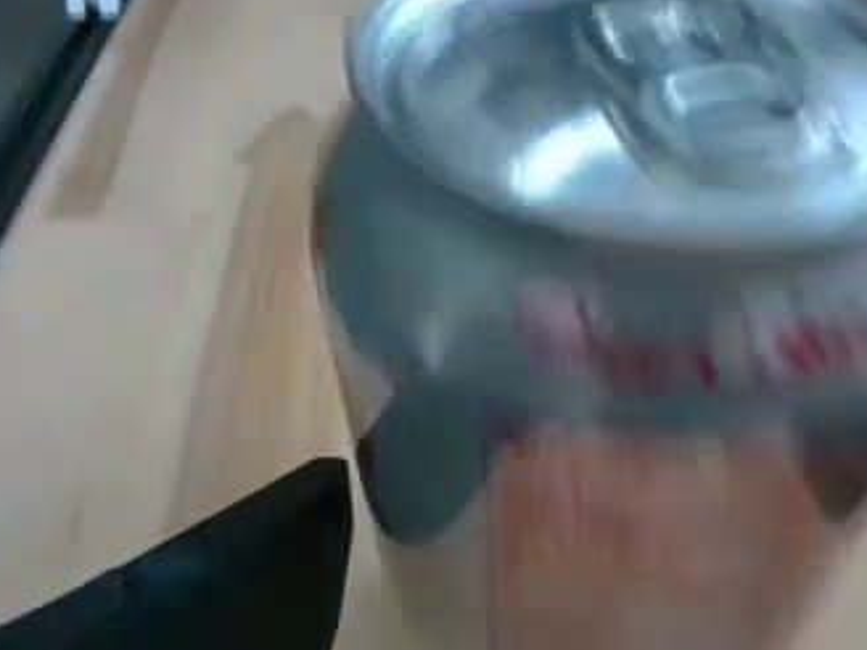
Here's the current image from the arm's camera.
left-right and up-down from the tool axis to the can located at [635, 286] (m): 0.005 to the left, 0.036 up
